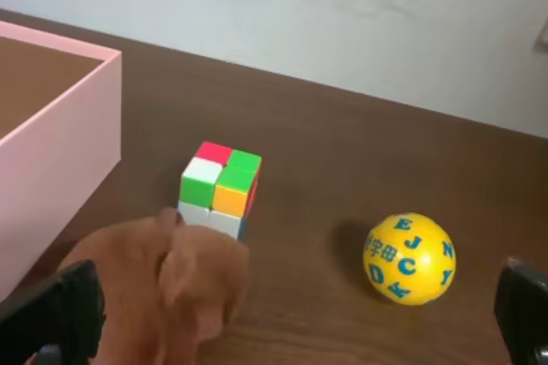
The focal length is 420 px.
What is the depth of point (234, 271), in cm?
23.3
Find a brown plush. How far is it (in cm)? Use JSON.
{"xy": [171, 265], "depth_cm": 21.0}
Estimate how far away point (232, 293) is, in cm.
23.1
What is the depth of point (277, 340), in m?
0.266
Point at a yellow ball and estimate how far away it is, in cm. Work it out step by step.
Pixel: (408, 248)
Opposite edges: (363, 259), (454, 259)
Apparent span = 454 - 363 = 91 px
Physical span: about 6.2 cm
Distance from the camera = focal length * physical span / apparent span = 420 * 6.2 / 91 = 28.6 cm
